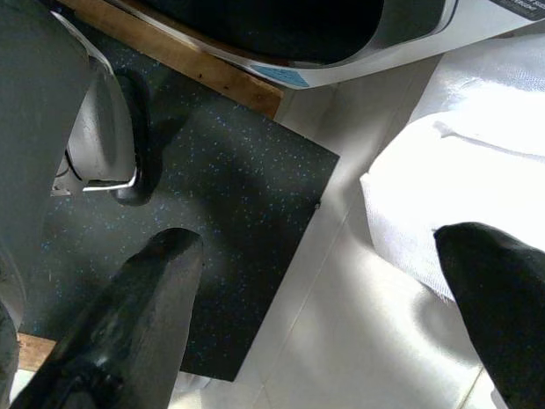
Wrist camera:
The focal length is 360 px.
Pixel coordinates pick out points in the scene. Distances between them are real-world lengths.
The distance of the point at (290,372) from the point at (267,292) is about 0.17 m.
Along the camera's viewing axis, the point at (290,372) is 0.51 m out.
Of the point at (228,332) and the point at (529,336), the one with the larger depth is the point at (228,332).
